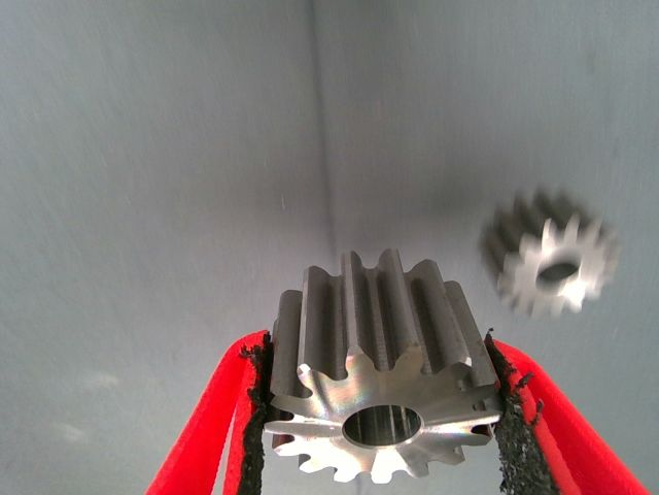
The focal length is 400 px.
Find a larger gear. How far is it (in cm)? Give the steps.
Location: (383, 386)
Edges: (273, 366), (491, 366)
Apparent size = 491 − 273 = 218 px
Physical size ≈ 4.3 cm
Depth = focal length × physical size / apparent size = 400 × 4.3 / 218 = 7.9 cm
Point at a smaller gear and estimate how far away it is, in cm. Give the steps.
Location: (552, 257)
Edges: (512, 305), (580, 209)
Apparent size = √((580 − 512)² + (305 − 209)²) = 118 px
Physical size ≈ 4.5 cm
Depth = focal length × physical size / apparent size = 400 × 4.5 / 118 = 15.3 cm
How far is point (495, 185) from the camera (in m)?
0.15
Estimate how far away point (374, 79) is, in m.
0.13
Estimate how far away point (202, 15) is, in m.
0.12
